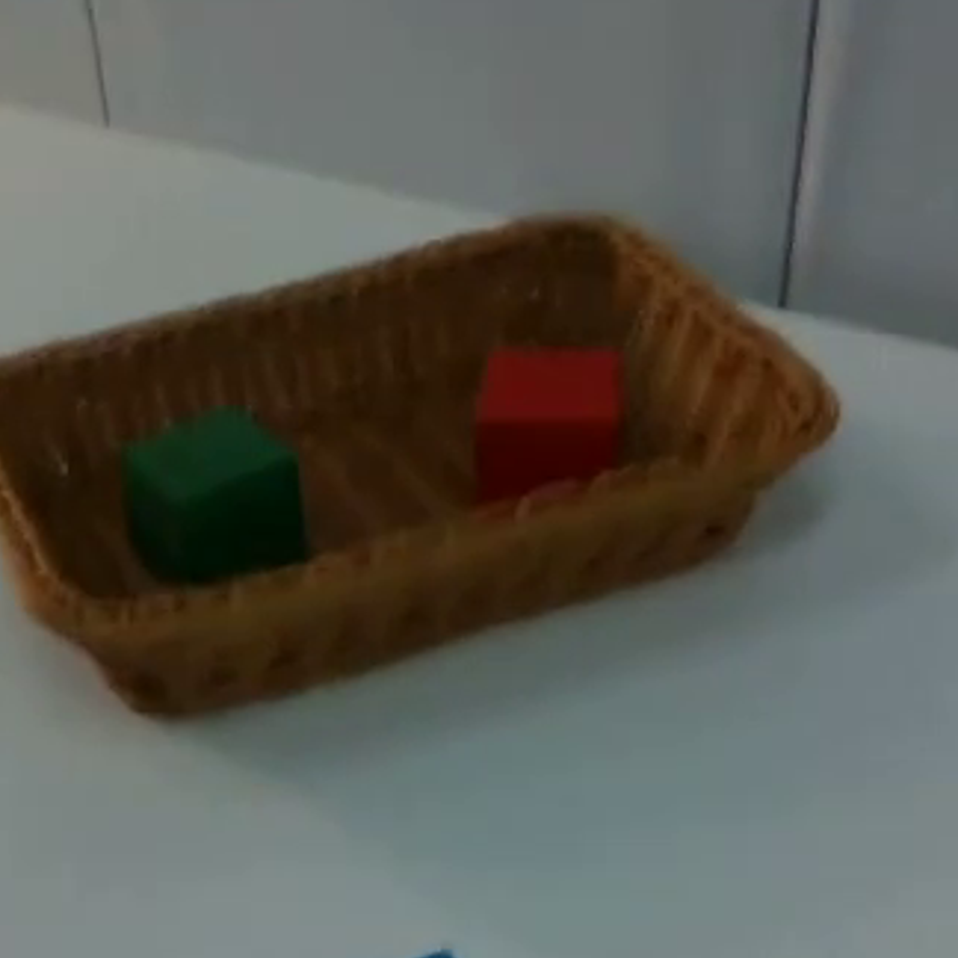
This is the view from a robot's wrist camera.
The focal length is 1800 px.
Operator: If this photo were rotated a quarter turn counterclockwise, would the green cube at 214,489 end up above or below the red cube at 551,400?
A. below
B. above
Robot: A. below
Operator: If the green cube at 214,489's image x-coordinate (increasing rightward) were mistakenly reported using the red cube at 551,400's, would the value be too small or too large?
A. too small
B. too large
Robot: B. too large
